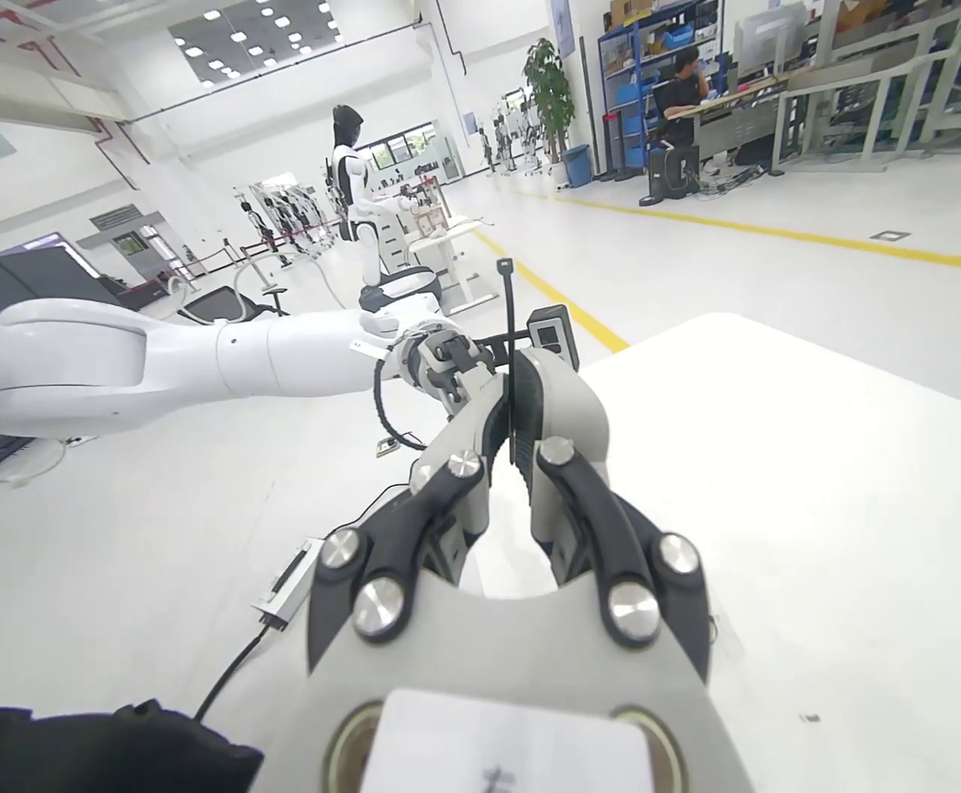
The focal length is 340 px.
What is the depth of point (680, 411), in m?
0.49
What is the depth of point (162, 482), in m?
2.01
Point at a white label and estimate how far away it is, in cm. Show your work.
Pixel: (435, 742)
Edge pixels: (375, 741), (645, 741)
Span in the image = 645 − 375 = 270 px
Real span ≈ 3.5 cm
Distance from the camera = focal length × real span / span in the image = 340 × 3.5 / 270 = 4.4 cm
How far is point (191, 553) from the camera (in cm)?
148.0
